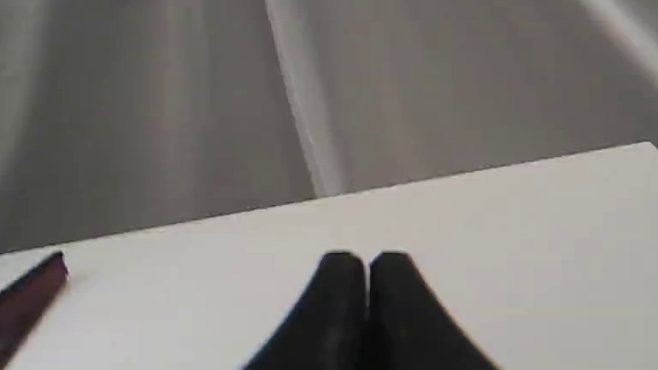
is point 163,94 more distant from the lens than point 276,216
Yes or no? yes
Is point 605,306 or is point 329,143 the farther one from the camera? point 329,143
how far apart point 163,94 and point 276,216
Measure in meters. 0.76 m
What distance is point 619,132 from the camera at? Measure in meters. 1.37 m
